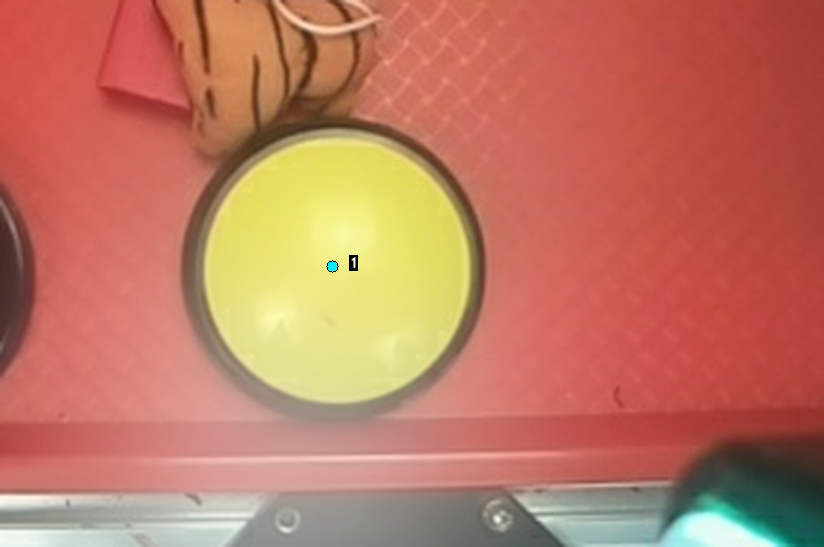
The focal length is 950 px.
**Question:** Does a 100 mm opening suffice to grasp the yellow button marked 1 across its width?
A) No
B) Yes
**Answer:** B) Yes

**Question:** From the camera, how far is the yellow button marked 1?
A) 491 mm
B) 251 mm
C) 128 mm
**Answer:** B) 251 mm

